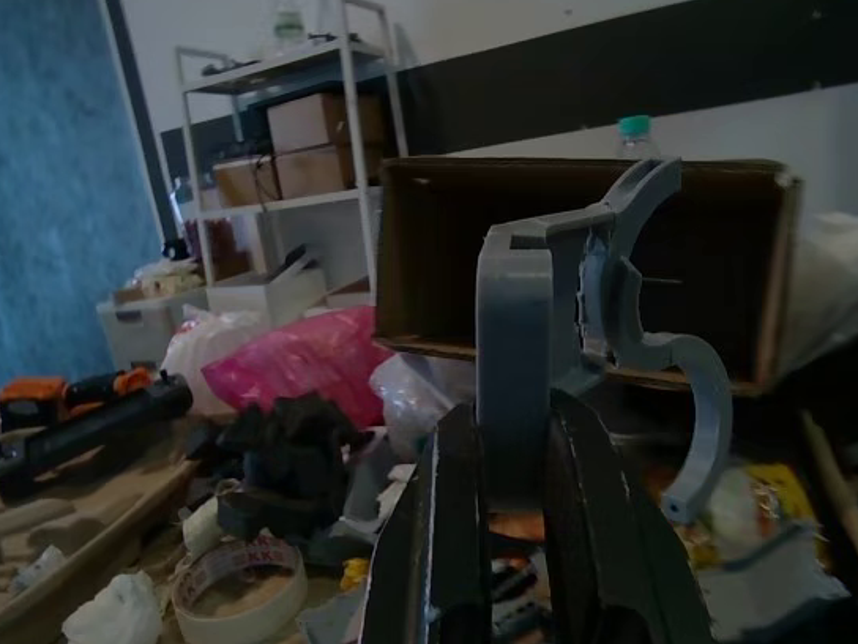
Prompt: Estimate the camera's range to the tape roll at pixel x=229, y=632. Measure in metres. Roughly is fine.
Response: Its depth is about 0.36 metres.

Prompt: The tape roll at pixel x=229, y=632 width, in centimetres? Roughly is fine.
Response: Something like 8 centimetres.

